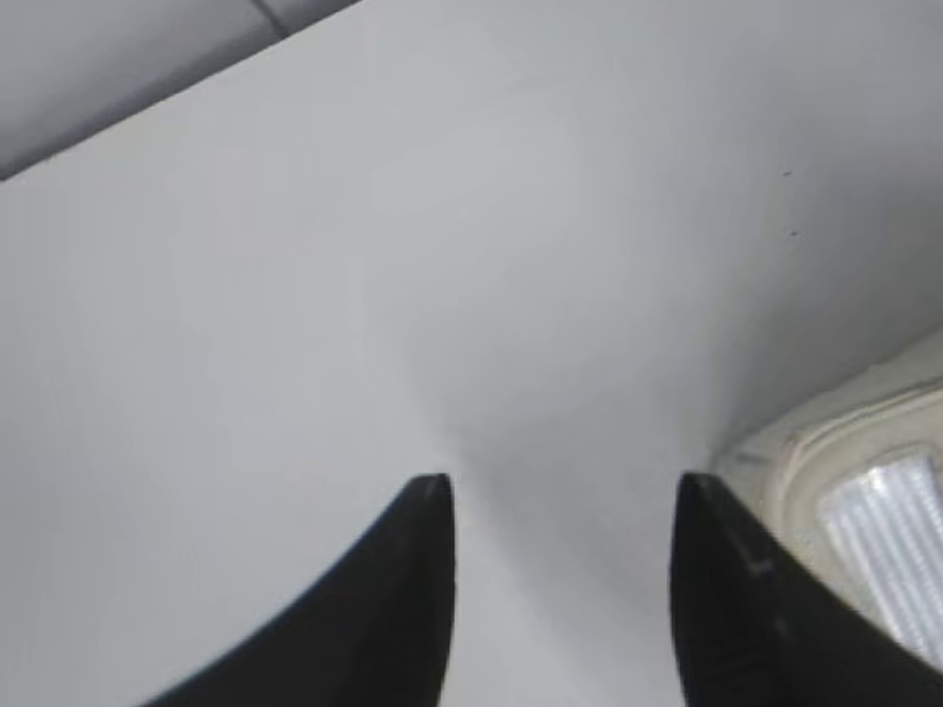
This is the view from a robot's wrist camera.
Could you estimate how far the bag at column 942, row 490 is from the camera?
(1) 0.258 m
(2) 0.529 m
1
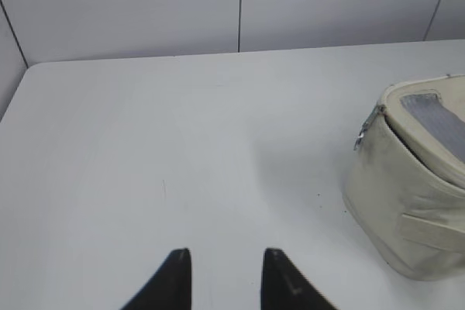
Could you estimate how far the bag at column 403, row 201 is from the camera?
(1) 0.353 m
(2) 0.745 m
1
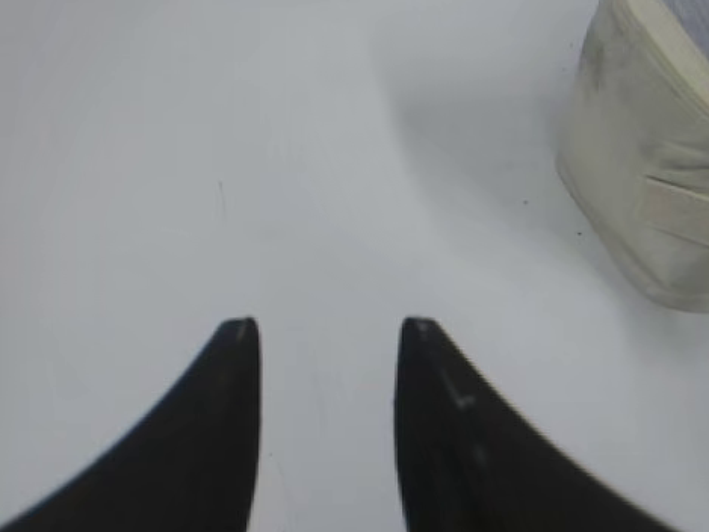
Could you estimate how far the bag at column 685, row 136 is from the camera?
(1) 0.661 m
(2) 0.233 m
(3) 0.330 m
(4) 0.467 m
3
